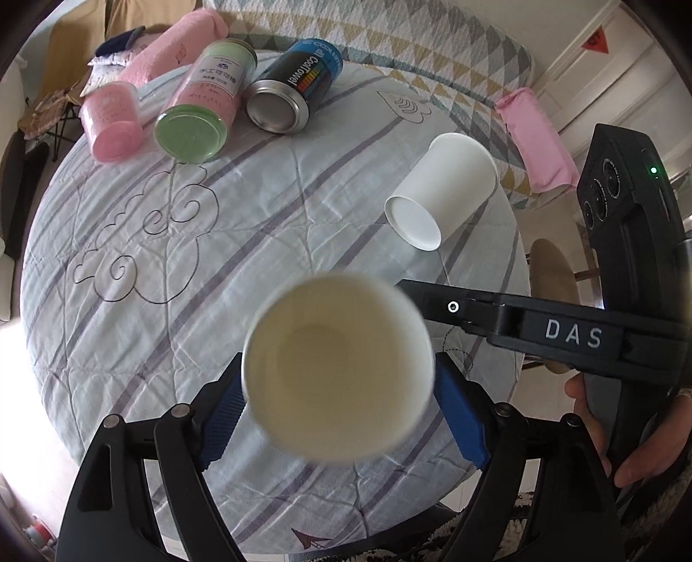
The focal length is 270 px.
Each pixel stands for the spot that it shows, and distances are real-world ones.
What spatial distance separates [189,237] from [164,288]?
0.043 meters

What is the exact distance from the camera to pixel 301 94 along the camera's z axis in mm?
175

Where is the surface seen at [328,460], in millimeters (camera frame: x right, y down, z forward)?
(-4, 62, 79)

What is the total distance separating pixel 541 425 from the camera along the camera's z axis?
62mm

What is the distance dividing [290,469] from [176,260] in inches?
6.64

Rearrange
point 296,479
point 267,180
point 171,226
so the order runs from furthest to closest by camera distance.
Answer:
1. point 267,180
2. point 171,226
3. point 296,479

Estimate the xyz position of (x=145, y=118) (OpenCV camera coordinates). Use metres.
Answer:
(-0.211, -0.181, 0.188)

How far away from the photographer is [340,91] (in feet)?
0.833

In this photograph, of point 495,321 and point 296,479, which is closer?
point 495,321

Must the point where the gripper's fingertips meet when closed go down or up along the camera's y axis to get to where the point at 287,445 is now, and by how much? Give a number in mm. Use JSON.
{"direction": "down", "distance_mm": 21}

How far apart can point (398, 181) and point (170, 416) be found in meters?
0.244

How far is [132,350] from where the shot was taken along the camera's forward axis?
14.3 centimetres

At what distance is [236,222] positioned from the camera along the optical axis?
0.613ft

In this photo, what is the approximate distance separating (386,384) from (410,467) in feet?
0.411

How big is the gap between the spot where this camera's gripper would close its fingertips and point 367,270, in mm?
86

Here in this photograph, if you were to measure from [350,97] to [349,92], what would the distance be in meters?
0.012

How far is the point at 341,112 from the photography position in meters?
0.243

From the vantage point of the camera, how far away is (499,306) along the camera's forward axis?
0.292ft

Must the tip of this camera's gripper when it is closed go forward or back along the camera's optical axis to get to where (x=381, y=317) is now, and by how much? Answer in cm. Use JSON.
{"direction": "back", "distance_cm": 2.8}

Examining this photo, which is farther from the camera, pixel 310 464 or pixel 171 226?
pixel 171 226

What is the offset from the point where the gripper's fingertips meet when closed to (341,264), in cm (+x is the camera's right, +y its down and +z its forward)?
(0.2, -4.9, 6.7)

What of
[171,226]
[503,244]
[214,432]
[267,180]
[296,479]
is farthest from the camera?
[503,244]

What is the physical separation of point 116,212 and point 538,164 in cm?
136.4

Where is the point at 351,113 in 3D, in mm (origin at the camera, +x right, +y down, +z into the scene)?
(13, -186, 246)

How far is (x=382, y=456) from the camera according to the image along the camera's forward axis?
0.534 ft

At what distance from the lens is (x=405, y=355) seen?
0.100m

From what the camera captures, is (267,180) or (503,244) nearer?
(267,180)
